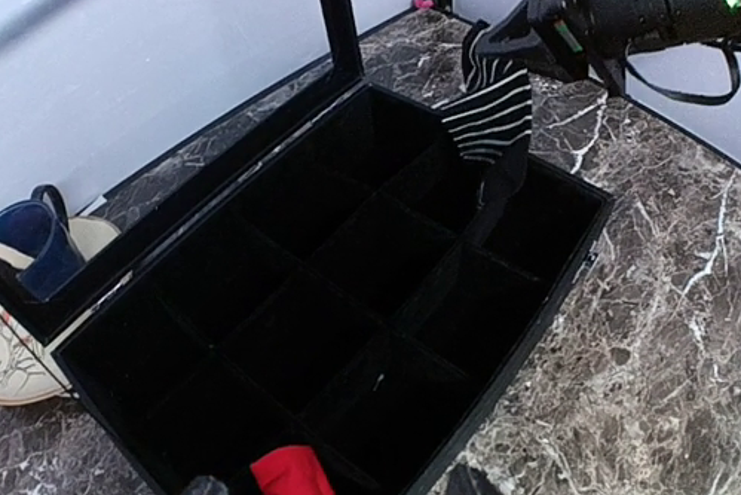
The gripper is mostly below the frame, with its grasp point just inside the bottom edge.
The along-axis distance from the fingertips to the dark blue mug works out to 298 mm.
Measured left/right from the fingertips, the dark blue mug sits 255 mm left.
